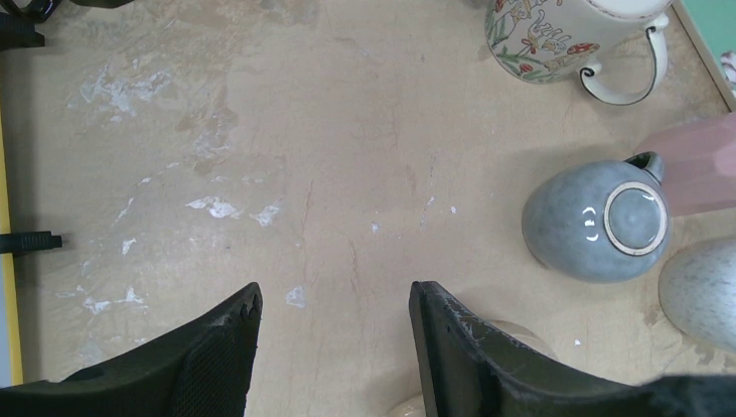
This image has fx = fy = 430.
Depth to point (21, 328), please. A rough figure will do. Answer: 31 cm
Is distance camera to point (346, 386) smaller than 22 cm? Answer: Nope
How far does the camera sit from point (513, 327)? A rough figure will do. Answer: 33 cm
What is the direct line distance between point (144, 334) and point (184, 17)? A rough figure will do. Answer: 25 cm
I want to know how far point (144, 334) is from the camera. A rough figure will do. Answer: 32 cm
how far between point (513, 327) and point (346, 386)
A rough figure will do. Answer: 14 cm
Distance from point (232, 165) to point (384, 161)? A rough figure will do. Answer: 12 cm
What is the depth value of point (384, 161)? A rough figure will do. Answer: 37 cm
